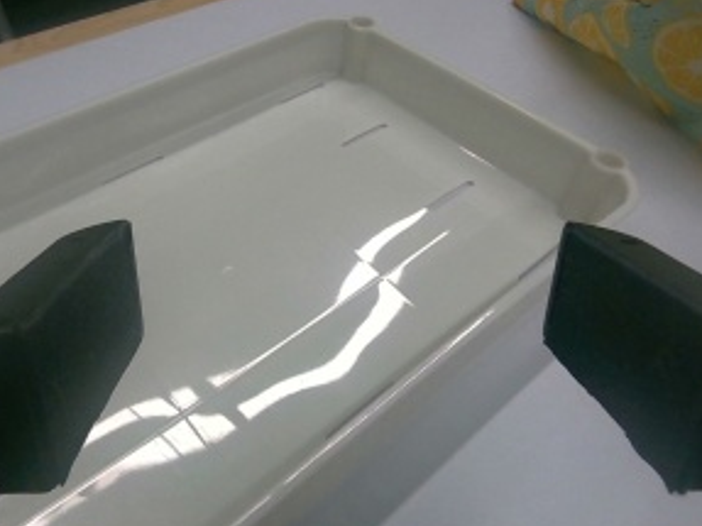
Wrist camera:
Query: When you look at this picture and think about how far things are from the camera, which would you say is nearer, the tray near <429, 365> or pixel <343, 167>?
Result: The closer one is the tray near <429, 365>.
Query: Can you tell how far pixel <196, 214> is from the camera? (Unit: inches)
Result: Roughly 10.1 in.
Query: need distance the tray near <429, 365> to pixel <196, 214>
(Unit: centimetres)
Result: Approximately 14.2 cm.
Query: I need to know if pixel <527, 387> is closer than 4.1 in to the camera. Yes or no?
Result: no
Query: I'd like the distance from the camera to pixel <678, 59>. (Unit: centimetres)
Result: Close to 30.6 cm.
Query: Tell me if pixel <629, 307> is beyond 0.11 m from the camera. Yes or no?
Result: no
